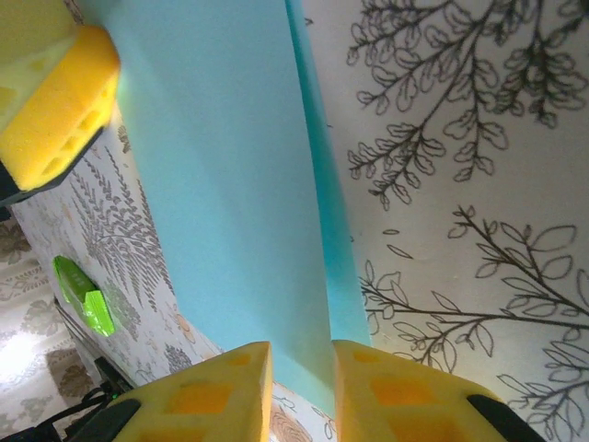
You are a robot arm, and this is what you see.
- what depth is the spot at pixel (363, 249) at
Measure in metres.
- Approximately 0.081 m.
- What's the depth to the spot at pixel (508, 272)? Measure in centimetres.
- The camera is 6.1 cm from the spot at pixel (508, 272).
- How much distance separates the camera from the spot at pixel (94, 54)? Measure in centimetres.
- The camera is 11.8 cm from the spot at pixel (94, 54).
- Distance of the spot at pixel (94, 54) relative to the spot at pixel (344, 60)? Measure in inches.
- About 3.8 in apart.
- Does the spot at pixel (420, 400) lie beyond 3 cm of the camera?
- yep
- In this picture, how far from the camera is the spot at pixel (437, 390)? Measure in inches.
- 2.6 in, roughly.
